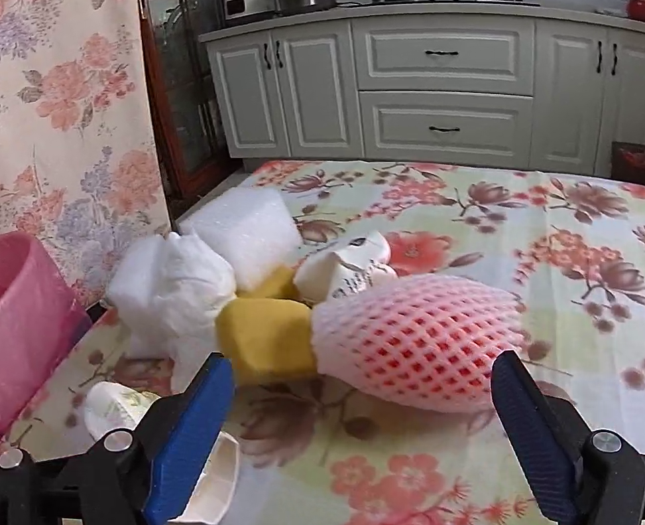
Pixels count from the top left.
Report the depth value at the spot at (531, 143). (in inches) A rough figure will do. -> Approximately 57 inches.
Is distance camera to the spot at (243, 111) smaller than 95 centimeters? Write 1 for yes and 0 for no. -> 0
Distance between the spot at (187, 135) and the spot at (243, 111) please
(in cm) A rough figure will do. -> Approximately 40 centimeters.
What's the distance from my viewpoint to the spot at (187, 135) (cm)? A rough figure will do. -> Approximately 211 centimeters.
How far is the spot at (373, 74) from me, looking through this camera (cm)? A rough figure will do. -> Approximately 157 centimeters.
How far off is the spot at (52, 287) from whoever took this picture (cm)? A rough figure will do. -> Approximately 34 centimeters.
